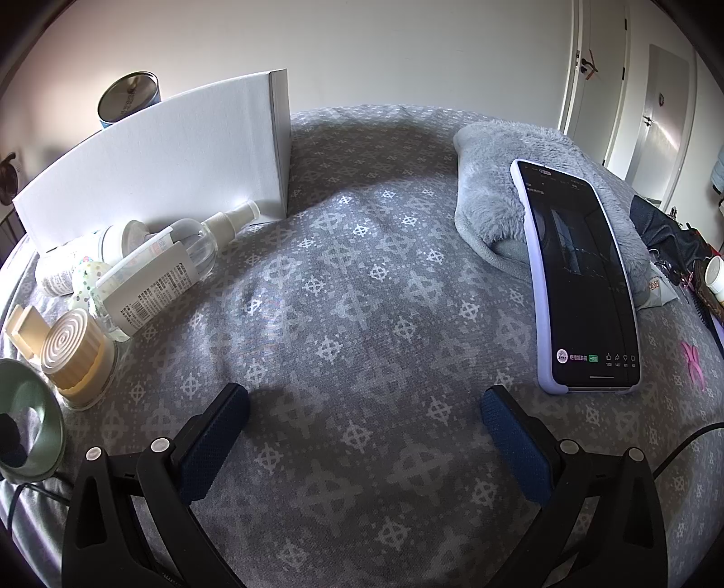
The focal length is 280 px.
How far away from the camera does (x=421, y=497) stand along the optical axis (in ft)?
0.351

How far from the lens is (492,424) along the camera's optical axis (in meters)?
0.113

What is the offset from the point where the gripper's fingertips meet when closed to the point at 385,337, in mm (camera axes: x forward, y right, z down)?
(39, 12, -17)

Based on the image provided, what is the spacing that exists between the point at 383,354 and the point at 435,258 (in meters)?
0.095

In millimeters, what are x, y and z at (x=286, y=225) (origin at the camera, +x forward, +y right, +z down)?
(248, -72, -75)

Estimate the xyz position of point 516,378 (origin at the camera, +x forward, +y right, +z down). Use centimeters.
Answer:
(14.7, 9.2, 4.4)

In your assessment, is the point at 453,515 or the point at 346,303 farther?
the point at 346,303

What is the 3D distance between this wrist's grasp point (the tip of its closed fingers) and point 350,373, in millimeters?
26

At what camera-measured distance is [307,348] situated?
0.540 feet

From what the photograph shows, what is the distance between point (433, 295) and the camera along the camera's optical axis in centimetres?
18.9

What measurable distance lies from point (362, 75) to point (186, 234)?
1.178 meters

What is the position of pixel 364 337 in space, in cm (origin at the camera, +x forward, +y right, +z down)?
(16.9, 0.1, 2.0)

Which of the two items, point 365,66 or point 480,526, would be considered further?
point 365,66

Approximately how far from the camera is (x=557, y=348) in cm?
14.1

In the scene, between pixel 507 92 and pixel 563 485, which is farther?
pixel 507 92

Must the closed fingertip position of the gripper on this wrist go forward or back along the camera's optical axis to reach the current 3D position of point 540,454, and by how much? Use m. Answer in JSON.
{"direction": "back", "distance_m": 0.064}

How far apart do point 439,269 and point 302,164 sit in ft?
0.836

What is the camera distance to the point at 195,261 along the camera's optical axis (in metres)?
0.163

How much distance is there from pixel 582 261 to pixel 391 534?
218 mm

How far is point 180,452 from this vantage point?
0.068 metres

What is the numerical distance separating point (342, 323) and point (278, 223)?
0.442 feet

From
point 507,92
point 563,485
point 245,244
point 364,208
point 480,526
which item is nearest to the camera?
point 563,485

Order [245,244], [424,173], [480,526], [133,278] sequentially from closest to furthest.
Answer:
[480,526] → [133,278] → [245,244] → [424,173]

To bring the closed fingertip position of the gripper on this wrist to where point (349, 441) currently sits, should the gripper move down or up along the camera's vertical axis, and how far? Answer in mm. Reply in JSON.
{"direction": "down", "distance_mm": 32}

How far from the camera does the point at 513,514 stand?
0.094 metres

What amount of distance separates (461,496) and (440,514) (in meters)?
0.014

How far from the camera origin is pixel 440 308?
18.1 cm
